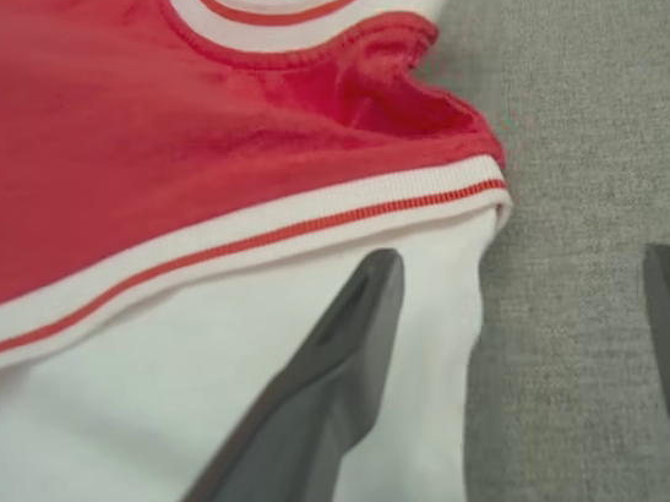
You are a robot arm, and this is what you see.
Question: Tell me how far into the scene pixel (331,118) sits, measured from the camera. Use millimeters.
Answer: It's roughly 171 millimeters from the lens.

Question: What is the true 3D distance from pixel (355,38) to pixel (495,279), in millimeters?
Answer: Somewhere around 82 millimeters.

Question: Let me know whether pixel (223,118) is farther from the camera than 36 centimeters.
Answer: no

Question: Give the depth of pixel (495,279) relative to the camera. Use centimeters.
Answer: Estimated at 13.1 centimeters.

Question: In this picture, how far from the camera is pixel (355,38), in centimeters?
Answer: About 17.1 centimeters from the camera.

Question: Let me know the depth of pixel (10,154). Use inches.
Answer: Roughly 7.1 inches from the viewpoint.

